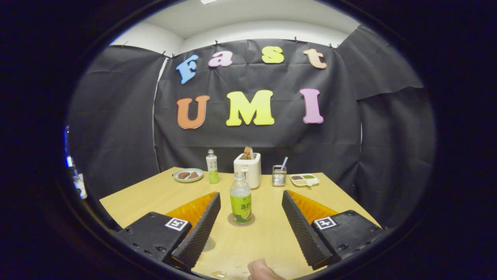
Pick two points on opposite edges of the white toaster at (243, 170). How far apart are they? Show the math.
Physical size ≈ 12.9 cm
Edges: (234, 170), (261, 170)
Size in the image = 261 - 234 = 27 px
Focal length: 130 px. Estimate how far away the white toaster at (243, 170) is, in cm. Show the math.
Distance from the camera = focal length * physical size / size in the image = 130 * 12.9 / 27 = 62.1 cm
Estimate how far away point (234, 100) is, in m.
0.862
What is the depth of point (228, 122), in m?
0.871
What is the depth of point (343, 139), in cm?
75.4
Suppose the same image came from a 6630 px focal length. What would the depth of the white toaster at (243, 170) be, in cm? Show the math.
Distance from the camera = focal length * physical size / size in the image = 6630 * 12.9 / 27 = 3167.7 cm
